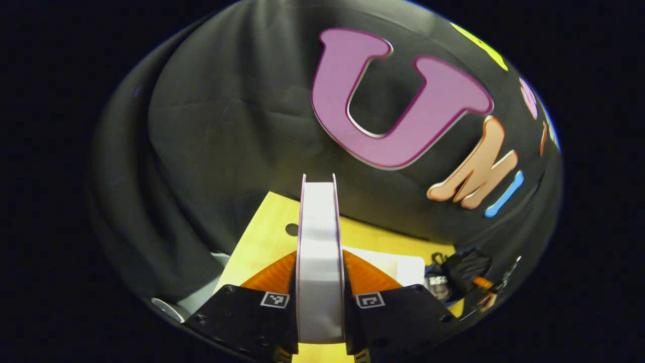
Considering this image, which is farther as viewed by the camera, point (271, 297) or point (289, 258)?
point (289, 258)

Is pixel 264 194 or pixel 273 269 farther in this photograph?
pixel 264 194

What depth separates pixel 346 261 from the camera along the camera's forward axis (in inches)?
4.19

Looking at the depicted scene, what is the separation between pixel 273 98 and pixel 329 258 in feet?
0.999

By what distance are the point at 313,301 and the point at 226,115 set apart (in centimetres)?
38.5

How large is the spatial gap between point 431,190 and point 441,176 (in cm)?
5.1

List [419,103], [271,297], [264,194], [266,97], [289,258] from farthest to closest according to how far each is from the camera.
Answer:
[264,194] → [266,97] → [419,103] → [289,258] → [271,297]

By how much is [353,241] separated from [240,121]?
54.7 cm

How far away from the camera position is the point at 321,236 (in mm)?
118

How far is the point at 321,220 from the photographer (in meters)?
0.131

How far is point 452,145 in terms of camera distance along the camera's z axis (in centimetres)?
23.4

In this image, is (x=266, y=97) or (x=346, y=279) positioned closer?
(x=346, y=279)

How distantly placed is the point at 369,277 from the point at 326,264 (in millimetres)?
32

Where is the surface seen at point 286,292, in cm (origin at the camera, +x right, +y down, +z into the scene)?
(-1.8, 6.4, 6.5)

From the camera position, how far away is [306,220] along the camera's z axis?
0.130m

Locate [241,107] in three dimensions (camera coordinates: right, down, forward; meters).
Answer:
(-0.169, -0.180, 0.269)

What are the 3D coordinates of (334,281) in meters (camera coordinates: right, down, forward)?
(0.008, 0.073, 0.088)

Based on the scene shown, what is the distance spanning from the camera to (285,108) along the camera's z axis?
0.270 meters

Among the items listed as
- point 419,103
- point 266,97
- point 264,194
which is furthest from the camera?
point 264,194

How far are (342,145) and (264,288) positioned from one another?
0.936ft

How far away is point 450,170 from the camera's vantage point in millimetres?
275

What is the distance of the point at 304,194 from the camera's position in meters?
0.152

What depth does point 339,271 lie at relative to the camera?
0.095m
